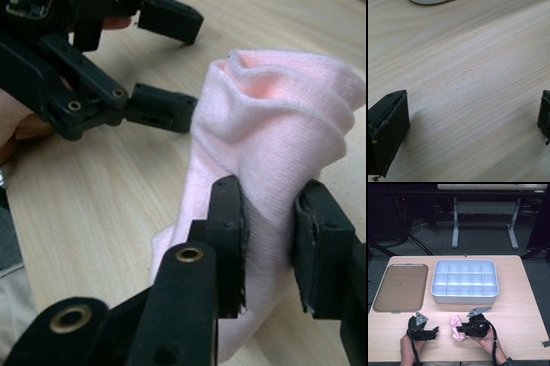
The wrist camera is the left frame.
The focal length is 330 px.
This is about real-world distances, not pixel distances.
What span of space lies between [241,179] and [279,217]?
0.02 meters

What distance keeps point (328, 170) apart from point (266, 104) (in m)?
0.09

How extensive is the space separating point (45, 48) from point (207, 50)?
107 millimetres

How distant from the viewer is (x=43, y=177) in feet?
0.76

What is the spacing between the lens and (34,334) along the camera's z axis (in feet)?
0.18

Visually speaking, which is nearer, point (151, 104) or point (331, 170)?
point (331, 170)

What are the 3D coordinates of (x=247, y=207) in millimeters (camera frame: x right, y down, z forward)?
(18, 7, 88)

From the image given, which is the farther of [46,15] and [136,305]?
[46,15]

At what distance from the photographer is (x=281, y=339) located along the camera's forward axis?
126 mm

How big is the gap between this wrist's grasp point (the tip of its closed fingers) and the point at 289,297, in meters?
0.05

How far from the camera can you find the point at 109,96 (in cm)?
16.4

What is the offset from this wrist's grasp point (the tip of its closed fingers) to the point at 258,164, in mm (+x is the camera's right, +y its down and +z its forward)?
(-7, -14, -24)

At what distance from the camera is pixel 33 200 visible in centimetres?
22.4

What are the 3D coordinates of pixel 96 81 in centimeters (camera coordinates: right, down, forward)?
(-4.0, -4.8, 16.5)

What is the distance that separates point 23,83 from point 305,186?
0.452 feet

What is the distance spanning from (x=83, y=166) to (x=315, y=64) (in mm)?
171

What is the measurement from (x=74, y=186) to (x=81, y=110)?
0.07 metres

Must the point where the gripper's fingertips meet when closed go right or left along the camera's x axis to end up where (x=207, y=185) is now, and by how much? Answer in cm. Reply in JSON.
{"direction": "left", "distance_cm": 1.9}

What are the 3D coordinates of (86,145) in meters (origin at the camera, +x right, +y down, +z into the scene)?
(-0.062, -0.025, 0.230)

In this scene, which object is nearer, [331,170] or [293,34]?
[331,170]

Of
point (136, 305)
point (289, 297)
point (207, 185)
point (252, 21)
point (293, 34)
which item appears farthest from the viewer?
point (252, 21)

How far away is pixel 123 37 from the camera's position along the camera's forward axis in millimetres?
282

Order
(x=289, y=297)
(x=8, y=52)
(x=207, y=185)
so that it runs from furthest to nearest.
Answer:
(x=8, y=52)
(x=289, y=297)
(x=207, y=185)

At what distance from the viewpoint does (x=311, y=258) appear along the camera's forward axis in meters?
0.07

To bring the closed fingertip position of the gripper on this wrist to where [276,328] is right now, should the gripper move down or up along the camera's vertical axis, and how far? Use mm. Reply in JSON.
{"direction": "down", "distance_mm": 50}

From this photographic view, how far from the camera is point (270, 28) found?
21.7cm

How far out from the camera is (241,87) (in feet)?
0.29
